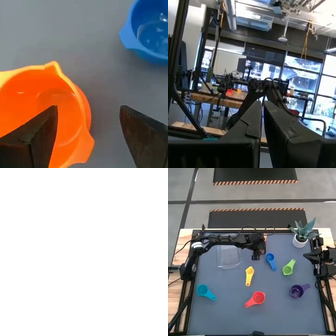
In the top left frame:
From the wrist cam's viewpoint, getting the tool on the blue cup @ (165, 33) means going up.
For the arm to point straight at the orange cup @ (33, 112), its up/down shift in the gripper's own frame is 19 mm down.
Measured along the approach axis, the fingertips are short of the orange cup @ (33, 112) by 32 mm.
